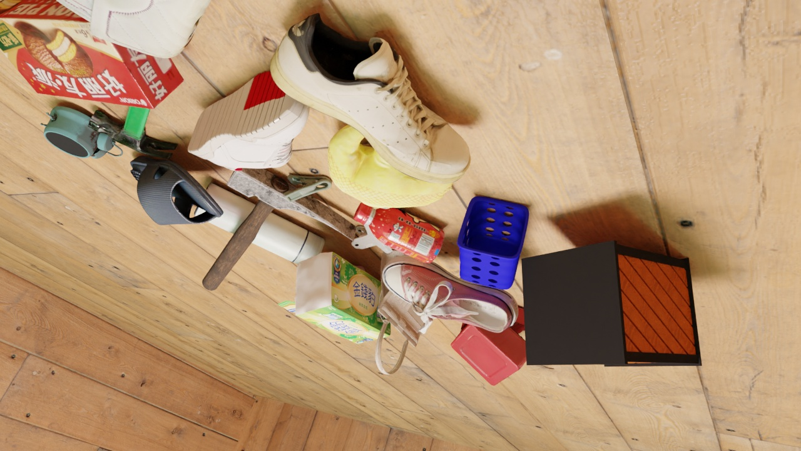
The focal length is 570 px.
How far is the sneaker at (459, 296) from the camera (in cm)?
89.1
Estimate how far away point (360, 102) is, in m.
0.558
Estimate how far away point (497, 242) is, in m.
0.768
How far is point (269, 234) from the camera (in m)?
1.003
